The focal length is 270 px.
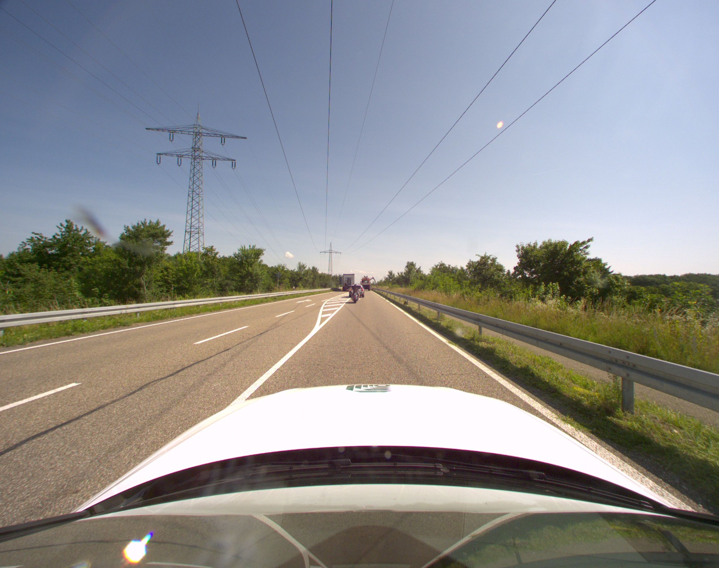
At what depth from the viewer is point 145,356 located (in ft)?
19.2

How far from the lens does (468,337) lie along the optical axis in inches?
286

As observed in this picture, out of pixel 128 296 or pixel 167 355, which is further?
pixel 128 296

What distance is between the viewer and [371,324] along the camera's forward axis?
33.8ft

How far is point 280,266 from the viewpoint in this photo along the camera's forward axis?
50126mm

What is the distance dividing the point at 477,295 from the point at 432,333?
9071mm

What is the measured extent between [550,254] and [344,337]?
2032cm

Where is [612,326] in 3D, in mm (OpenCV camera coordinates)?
(6221, 1078, 6738)

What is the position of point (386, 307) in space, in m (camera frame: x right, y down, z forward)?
(1.48, 1.64, 18.01)

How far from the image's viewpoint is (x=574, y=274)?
20.0 m

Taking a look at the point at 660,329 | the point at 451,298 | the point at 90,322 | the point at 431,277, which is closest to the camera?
the point at 660,329

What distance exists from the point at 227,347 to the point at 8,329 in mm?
6135

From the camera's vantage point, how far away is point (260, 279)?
3101 centimetres

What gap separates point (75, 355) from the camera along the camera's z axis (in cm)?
596

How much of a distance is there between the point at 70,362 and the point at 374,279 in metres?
67.9

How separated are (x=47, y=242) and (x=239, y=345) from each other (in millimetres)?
33236

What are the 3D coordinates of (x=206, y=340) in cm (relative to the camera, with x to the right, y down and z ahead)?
(-448, 161, 760)

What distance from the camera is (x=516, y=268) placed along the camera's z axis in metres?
24.8

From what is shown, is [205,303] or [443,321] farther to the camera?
[205,303]

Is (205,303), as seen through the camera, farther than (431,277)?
No

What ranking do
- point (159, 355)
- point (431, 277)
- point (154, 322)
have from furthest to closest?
point (431, 277) > point (154, 322) > point (159, 355)

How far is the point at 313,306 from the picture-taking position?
1903 cm

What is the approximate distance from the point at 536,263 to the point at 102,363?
28235 millimetres
